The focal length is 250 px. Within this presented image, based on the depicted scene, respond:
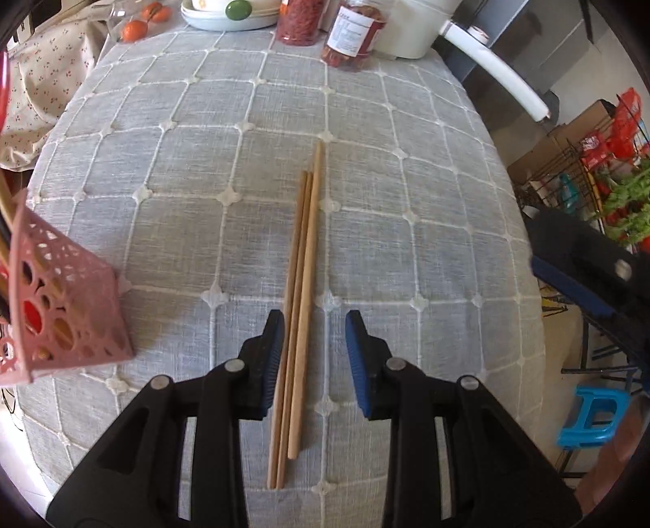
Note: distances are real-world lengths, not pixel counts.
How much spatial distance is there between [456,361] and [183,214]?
24.1 cm

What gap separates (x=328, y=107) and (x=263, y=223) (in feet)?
0.463

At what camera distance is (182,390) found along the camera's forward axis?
0.065 metres

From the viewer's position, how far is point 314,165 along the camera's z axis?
0.190m

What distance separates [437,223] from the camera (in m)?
0.204

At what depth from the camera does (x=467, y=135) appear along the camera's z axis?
259 mm

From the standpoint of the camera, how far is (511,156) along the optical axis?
2.660 feet

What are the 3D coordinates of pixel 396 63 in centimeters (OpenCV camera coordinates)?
(12.2, -28.4, 27.3)

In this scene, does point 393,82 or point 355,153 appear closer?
point 355,153

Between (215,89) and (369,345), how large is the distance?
10.01 inches

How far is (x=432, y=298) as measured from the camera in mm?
181

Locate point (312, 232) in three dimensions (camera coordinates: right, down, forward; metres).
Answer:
(-0.001, -0.015, 0.171)

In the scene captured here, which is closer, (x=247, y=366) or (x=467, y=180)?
(x=247, y=366)

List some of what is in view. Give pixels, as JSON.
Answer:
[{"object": "blue stool", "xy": [594, 415]}]

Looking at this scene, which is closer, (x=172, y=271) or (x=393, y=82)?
(x=172, y=271)

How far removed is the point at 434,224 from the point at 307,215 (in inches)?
4.49

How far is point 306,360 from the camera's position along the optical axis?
0.148 m

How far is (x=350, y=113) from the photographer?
219 millimetres
